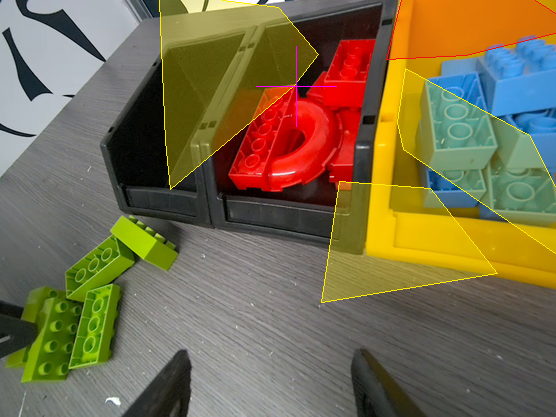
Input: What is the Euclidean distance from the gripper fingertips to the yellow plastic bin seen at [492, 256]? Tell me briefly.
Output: Estimated at 12.5 cm.
